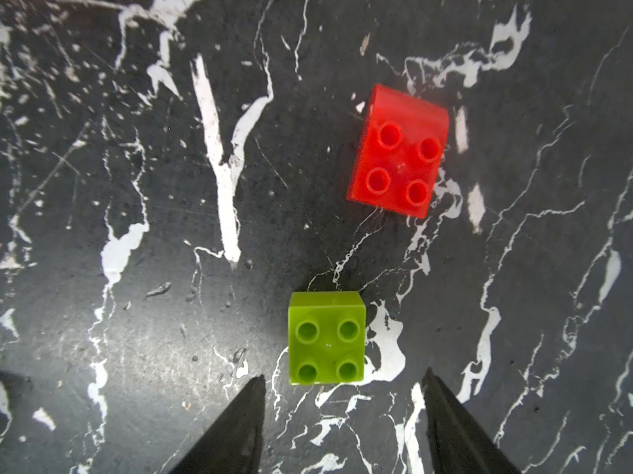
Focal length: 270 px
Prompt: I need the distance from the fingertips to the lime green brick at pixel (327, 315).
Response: about 0.027 meters

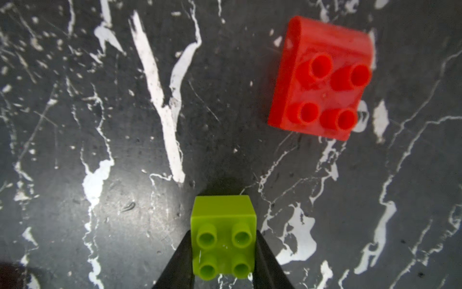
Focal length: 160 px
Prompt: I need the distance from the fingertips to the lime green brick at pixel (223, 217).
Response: about 0.025 meters

